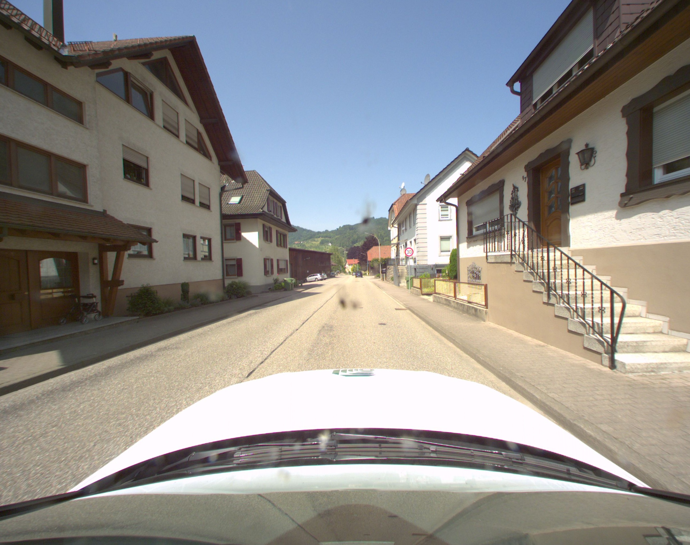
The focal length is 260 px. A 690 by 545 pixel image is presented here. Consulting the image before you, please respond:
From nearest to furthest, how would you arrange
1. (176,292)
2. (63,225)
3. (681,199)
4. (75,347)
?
(681,199), (75,347), (63,225), (176,292)

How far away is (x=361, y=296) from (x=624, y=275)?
40.2ft

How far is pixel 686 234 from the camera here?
352 centimetres

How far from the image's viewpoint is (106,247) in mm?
8009

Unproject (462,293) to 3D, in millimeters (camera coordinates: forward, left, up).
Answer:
(8528, -3713, -749)

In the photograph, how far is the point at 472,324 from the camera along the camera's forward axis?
21.5ft

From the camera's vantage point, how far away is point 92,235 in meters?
6.52

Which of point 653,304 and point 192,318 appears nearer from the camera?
point 653,304

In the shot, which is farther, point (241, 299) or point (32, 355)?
point (241, 299)

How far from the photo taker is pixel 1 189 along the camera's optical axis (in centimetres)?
589

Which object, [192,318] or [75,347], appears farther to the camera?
[192,318]

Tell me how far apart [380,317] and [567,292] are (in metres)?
5.18

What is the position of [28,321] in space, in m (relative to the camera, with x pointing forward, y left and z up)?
(6.55, 8.15, -1.26)

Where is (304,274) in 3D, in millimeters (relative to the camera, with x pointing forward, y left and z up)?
(58224, 10104, -743)

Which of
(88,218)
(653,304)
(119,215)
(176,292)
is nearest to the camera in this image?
(653,304)

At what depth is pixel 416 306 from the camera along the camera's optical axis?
33.4ft

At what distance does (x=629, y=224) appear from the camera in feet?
14.0

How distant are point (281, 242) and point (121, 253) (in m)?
20.1

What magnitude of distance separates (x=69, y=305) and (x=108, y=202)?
3.49 meters

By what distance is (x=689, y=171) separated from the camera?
3.63m

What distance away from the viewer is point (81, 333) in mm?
6549

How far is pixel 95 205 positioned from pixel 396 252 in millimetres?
28687

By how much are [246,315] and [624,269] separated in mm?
10540
